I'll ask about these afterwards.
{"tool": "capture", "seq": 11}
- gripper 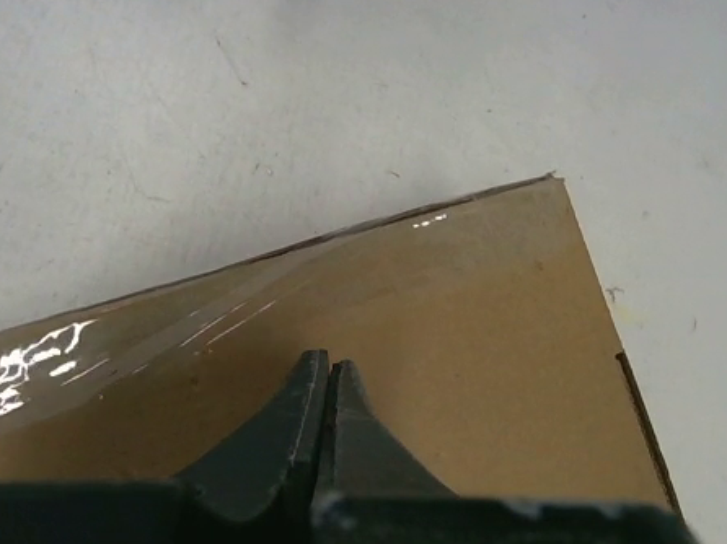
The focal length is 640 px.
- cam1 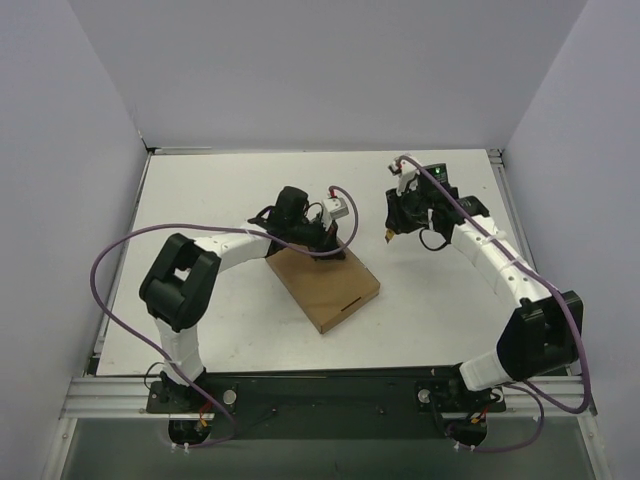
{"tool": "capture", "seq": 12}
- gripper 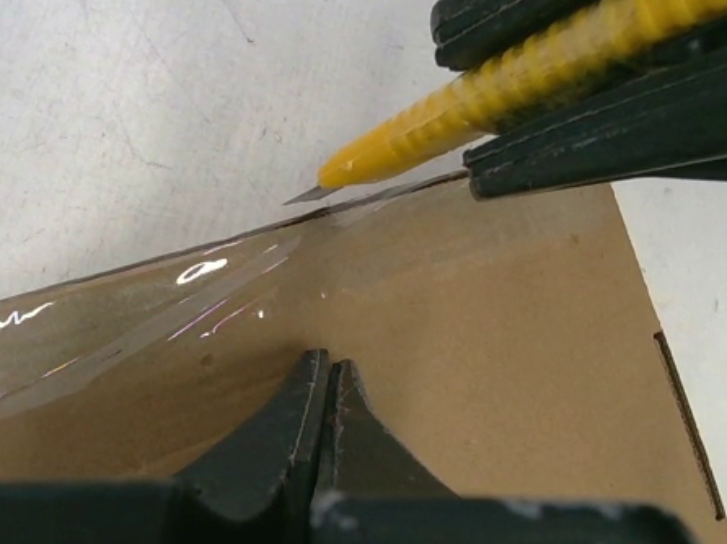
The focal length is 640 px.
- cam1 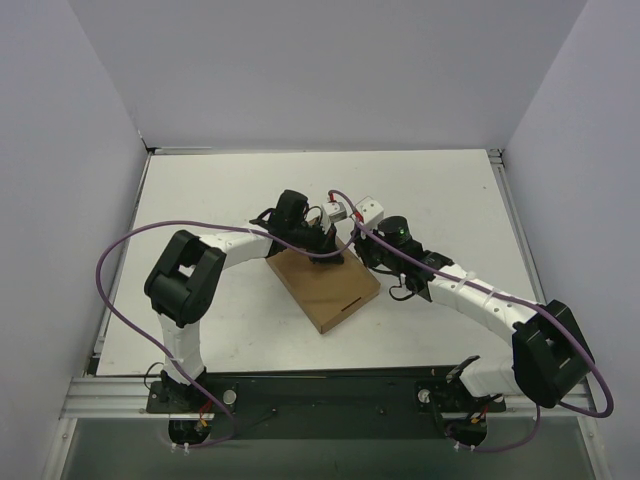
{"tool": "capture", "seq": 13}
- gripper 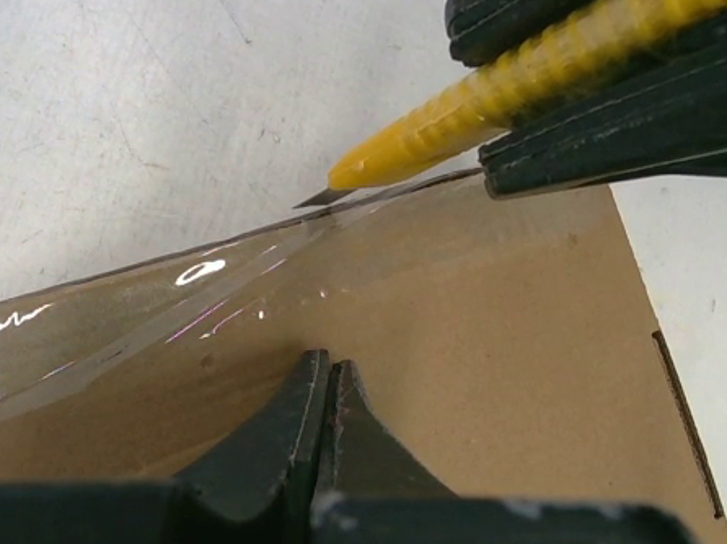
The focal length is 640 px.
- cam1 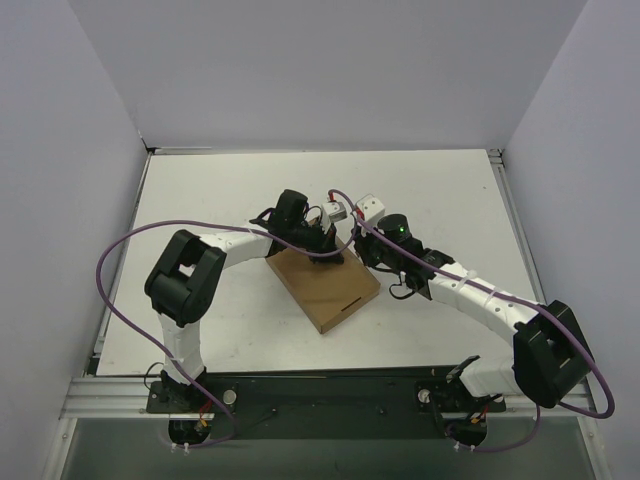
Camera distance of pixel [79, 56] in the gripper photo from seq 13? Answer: 20 cm
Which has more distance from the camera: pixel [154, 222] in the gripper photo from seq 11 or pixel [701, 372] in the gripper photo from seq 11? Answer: pixel [701, 372] in the gripper photo from seq 11
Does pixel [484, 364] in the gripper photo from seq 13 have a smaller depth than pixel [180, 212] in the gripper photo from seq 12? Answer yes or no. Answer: yes
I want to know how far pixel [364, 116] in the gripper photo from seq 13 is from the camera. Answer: 24 cm
